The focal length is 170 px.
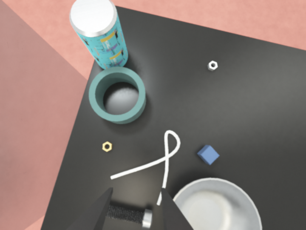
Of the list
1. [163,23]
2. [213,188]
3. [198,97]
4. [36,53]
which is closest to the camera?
[213,188]

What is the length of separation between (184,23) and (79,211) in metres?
0.43

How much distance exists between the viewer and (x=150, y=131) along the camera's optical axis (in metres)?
0.33

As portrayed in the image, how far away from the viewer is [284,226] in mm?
304

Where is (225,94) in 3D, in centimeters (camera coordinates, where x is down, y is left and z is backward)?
(-4.2, -14.7, -33.9)

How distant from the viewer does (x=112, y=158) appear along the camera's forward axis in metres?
0.32

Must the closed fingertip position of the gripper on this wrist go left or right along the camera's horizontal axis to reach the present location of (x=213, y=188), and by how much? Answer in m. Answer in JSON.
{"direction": "right", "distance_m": 0.123}

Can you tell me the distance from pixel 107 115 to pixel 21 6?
1.70 meters

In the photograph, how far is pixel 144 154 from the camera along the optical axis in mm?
319

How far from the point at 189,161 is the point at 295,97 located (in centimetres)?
25.5

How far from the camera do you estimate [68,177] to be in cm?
31.1

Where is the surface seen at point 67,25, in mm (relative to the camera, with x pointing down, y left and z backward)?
(-712, 685, -1325)

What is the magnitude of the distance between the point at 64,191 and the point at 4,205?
0.59 meters

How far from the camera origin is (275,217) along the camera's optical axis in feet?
1.00

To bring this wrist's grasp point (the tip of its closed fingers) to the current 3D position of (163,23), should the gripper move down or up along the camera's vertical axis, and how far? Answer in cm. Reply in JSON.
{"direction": "up", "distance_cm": 26.2}

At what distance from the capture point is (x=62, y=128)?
0.94 meters

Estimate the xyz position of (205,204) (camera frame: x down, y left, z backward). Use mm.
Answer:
(163, -96, -304)

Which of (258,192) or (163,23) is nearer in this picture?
(258,192)

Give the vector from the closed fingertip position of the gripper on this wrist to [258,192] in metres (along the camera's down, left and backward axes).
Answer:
(0.083, -0.213, -0.168)

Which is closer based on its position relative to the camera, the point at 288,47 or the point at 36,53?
the point at 288,47

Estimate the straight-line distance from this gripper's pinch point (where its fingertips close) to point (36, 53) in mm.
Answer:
719

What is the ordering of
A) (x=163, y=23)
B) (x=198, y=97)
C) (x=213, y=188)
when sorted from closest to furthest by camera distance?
(x=213, y=188)
(x=198, y=97)
(x=163, y=23)

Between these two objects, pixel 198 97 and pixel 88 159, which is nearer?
pixel 88 159

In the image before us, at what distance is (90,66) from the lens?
127.8 centimetres

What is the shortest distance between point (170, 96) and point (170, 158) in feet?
0.40

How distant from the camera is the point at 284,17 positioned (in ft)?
4.48

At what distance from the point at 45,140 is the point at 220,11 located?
5.111ft
